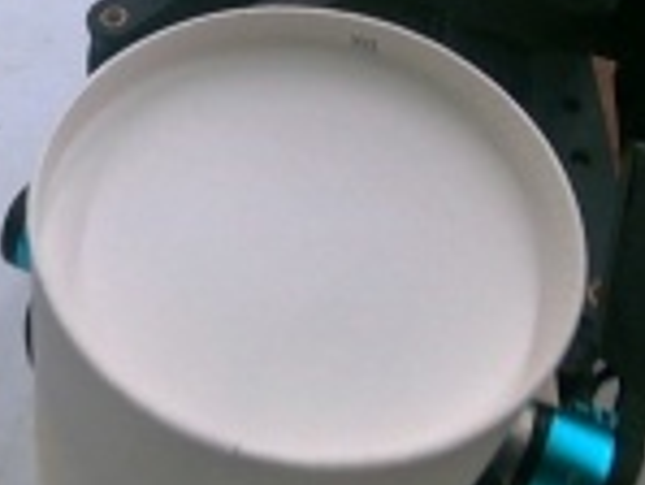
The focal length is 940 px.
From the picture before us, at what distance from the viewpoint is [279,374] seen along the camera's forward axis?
3.10 inches

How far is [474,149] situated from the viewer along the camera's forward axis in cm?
9.4

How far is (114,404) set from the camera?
0.250 feet

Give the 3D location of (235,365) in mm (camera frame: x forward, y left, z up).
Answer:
(79, 7, -10)

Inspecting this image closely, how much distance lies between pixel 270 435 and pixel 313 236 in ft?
0.064

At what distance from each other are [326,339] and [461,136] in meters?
0.026

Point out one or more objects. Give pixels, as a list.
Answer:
- cup (305, 313)

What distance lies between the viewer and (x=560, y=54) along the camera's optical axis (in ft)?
0.548

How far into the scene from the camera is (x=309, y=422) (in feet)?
0.253

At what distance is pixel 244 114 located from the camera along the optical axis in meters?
0.092

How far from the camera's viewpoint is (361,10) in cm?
17.5

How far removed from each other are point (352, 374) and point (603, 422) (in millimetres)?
73

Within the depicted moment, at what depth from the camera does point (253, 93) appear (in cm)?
9.4

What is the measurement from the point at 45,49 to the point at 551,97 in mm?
269

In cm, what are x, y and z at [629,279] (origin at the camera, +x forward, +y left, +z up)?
(10.2, -3.0, -0.4)
